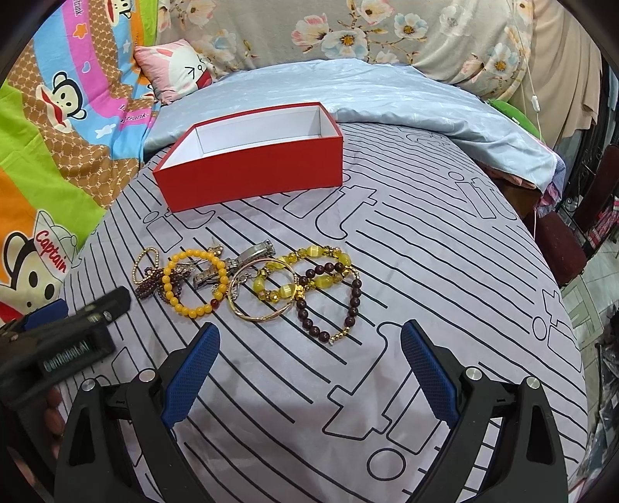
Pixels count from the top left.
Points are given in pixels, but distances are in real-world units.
how far away is the spot at (x=159, y=206) from the spot at (x=389, y=224) 311 mm
How far does the camera sit from the spot at (x=474, y=284)? 185 mm
Given the spot at (x=377, y=352) and the spot at (x=110, y=252), return the one closer to the camera. the spot at (x=377, y=352)
does the camera sit more than 500 mm from the spot at (x=389, y=224)
Write 1 for yes and 0 for no. 0
Depth order question: does the spot at (x=159, y=206) come after the spot at (x=139, y=95) going away from the camera? Write 1 for yes and 0 for no. 0
Range to the spot at (x=237, y=203)? 277 mm
If you measured straight from the spot at (x=237, y=203) to the spot at (x=139, y=95) with a ruler, what would you get? 797 mm
